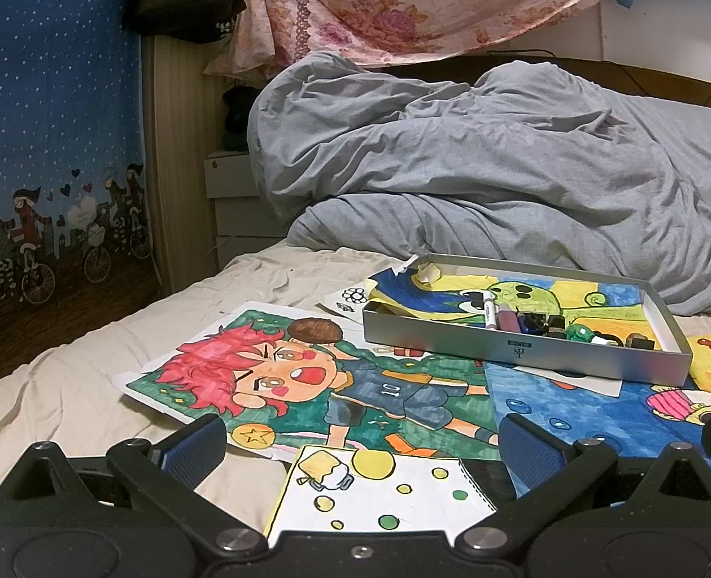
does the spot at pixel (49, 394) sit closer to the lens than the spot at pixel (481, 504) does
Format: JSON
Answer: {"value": false}
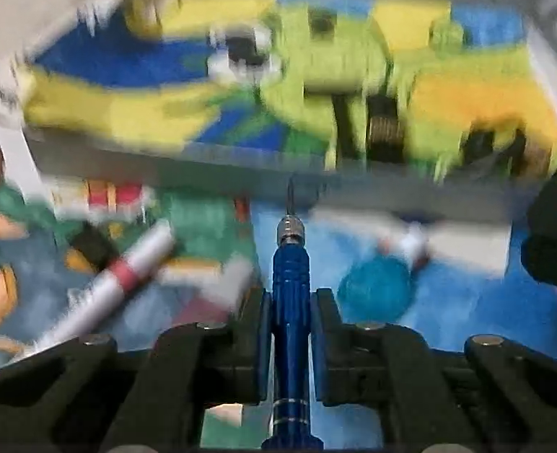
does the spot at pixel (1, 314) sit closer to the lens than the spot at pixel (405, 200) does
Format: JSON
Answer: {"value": true}
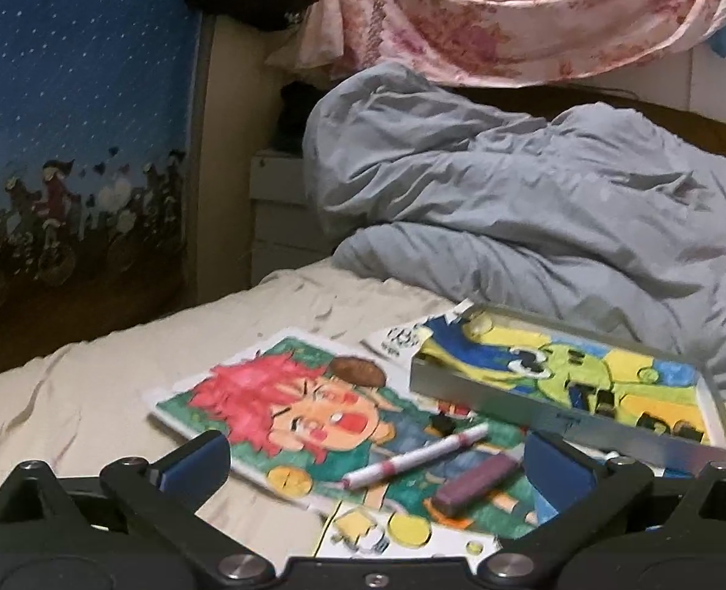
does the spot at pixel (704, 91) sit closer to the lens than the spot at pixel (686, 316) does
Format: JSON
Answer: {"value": false}
